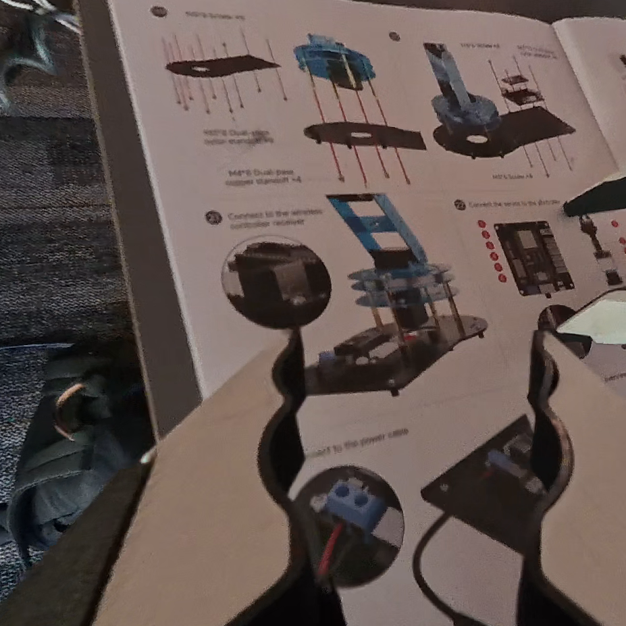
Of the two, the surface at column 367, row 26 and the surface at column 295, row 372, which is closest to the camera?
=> The surface at column 295, row 372.
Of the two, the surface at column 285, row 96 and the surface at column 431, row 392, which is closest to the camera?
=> The surface at column 431, row 392.
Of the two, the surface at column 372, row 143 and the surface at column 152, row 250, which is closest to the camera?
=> The surface at column 152, row 250.
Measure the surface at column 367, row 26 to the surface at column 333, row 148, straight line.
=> Roughly 7.6 cm.
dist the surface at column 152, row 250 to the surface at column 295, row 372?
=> Somewhere around 8.6 cm.
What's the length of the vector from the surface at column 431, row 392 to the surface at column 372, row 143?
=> Roughly 10.4 cm in a straight line.
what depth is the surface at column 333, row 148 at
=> Roughly 21.9 cm.
